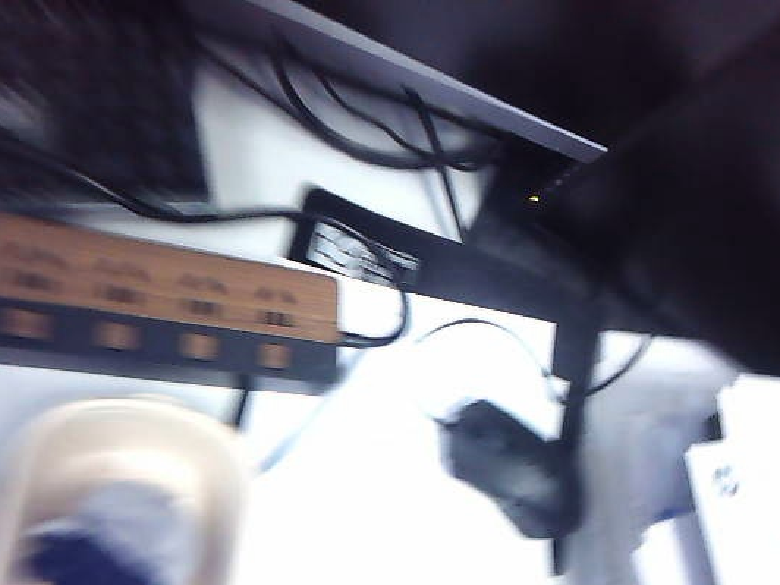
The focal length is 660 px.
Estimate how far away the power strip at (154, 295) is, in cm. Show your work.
Actual size ~ 7.5 cm
Edge pixels: (145, 377), (161, 245)
Apparent size = sqrt((161 - 145)**2 + (377 - 245)**2) = 133 px
Distance from the camera = focal length * actual size / apparent size = 660 * 7.5 / 133 = 37.2 cm
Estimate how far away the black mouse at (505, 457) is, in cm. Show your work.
Actual size ~ 11.3 cm
Edge pixels: (456, 416), (578, 519)
Apparent size = sqrt((578 - 456)**2 + (519 - 416)**2) = 160 px
Distance from the camera = focal length * actual size / apparent size = 660 * 11.3 / 160 = 46.6 cm
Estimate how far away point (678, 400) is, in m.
0.515
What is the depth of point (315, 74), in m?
0.484
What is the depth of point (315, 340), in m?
0.400
